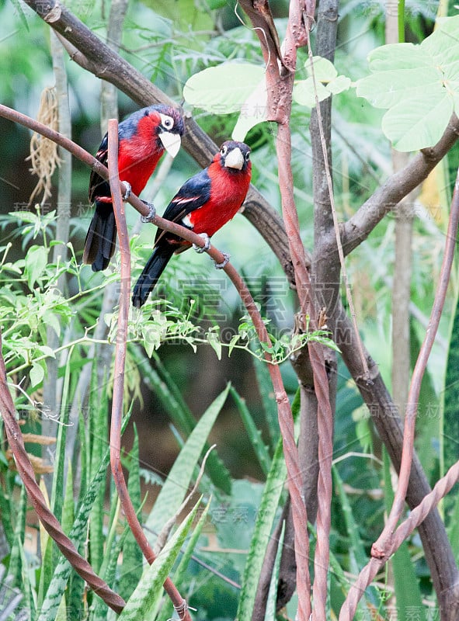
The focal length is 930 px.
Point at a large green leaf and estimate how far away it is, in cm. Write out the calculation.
Position in the image: (223, 87)
Edge pixels: (185, 98), (263, 74)
Apparent span = √((263 - 185)² + (98 - 74)²) = 82 px
Actual span ≈ 8.3 cm
Depth = focal length · actual span / apparent span = 930 · 8.3 / 82 = 94.1 cm
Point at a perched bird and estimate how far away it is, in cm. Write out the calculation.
Position in the image: (133, 171)
Edge pixels: (83, 261), (162, 106)
Apparent span = √((162 - 83)² + (261 - 106)²) = 174 px
Actual span ≈ 18.7 cm
Depth = focal length · actual span / apparent span = 930 · 18.7 / 174 = 99.9 cm
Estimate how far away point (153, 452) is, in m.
1.219
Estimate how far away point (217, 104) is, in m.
0.950
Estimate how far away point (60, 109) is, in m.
1.088
